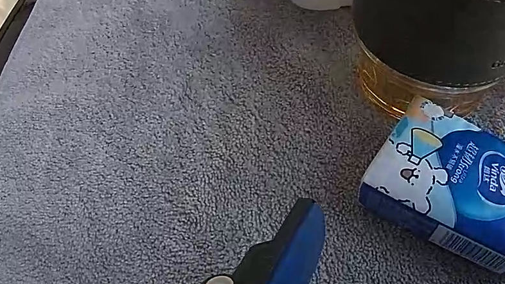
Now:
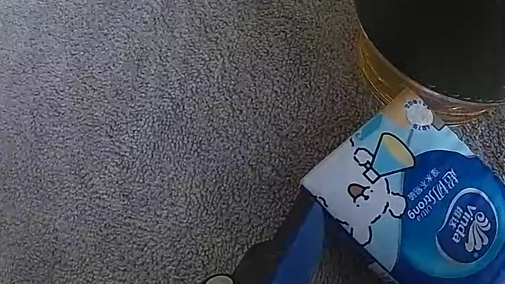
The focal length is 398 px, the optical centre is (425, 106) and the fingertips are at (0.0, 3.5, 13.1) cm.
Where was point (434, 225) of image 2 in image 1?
[473, 183]
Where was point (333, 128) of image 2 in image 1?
[363, 147]
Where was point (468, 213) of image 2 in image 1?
[494, 168]
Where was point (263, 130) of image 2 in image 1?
[307, 163]
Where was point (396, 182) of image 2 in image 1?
[434, 160]
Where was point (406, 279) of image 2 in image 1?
[467, 230]
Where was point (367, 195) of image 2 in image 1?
[417, 174]
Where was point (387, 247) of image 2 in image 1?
[445, 209]
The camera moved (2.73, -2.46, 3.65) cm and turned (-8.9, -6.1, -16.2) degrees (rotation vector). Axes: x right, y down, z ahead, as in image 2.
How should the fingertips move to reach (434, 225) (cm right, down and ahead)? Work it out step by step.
Match in image 1: (473, 183)
Lens distortion: small
With the camera's turn undone = (473, 183) rotated by (8.9, 6.1, 16.2) degrees = (500, 138)
Disparity in y = 138 - 225 = -87 px
Pixels from centre = 138 - 106 = 32 px
Depth = (focal length × move down - pixels from centre × move ahead) / disparity = (398 × (-2.46) - 32 × 3.65) / (-87) = (-979.08 - 116.8) / (-87) = -1095.88 / (-87) = 12.6 cm
Right of the camera = (x - centre x) × depth / focal length = (434 - 425) × 12.6 / 398 = 0.3 cm
Down from the camera = (y - centre y) × depth / focal length = (225 - 106) × 12.6 / 398 = 3.8 cm
Offset = (right, down, depth) - fingertips = (0.3, 3.8, 12.6) - (0.0, 3.5, 13.1) = (0.3, 0.3, -0.5) cm
Between the fingers? yes
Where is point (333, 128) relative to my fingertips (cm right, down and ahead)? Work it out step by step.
Match in image 1: (363, 147)
Lens distortion: small
With the camera's turn undone = (363, 147) rotated by (8.9, 6.1, 16.2) degrees = (405, 73)
Disparity in x = 405 - 333 = 72 px
Pixels from centre = 405 - 425 = -20 px
Depth = (focal length × move right - pixels from centre × move ahead) / disparity = (398 × 2.73 - (-20) × 3.65) / 72 = (1086.54 - (-73)) / 72 = 1159.54 / 72 = 16.1 cm
Right of the camera = (x - centre x) × depth / focal length = (333 - 425) × 16.1 / 398 = -3.7 cm
Down from the camera = (y - centre y) × depth / focal length = (128 - 106) × 16.1 / 398 = 0.9 cm
Offset = (right, down, depth) - fingertips = (-3.7, 0.9, 16.1) - (0.0, 3.5, 13.1) = (-3.7, -2.6, 3.0) cm
Between the fingers? no
